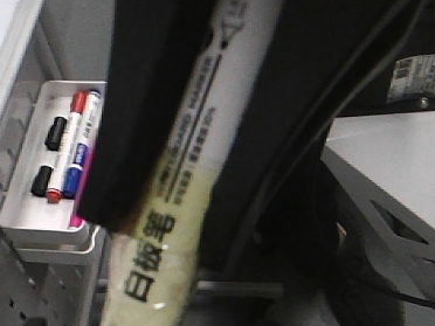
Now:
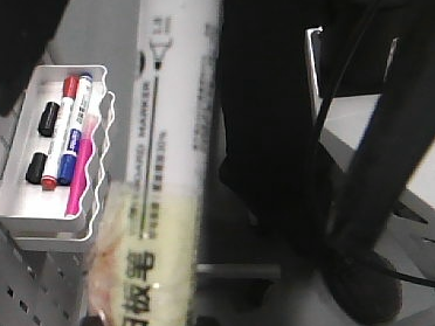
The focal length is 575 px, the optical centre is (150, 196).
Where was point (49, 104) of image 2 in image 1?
[57, 119]
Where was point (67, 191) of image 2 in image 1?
[71, 203]
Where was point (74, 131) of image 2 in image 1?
[80, 145]
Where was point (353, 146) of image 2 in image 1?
[356, 166]
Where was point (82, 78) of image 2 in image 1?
[90, 94]
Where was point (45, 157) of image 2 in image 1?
[50, 170]
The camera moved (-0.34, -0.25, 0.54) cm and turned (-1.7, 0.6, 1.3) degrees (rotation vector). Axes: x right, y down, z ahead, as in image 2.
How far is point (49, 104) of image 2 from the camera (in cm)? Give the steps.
Match in image 1: (57, 119)
Lens distortion: small
With the camera's turn undone = (57, 119) rotated by (1.7, -0.6, -1.3) degrees = (48, 104)
Parallax in x = 48 − 49 = -1 px, too small to triangulate
Estimated depth ≈ 62.9 cm
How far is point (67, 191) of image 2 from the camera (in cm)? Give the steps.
Match in image 1: (71, 203)
Lens distortion: small
With the camera's turn undone = (71, 203) rotated by (1.7, -0.6, -1.3) degrees = (65, 188)
Parallax in y = 188 − 191 = -3 px, too small to triangulate
Estimated depth ≈ 57.6 cm
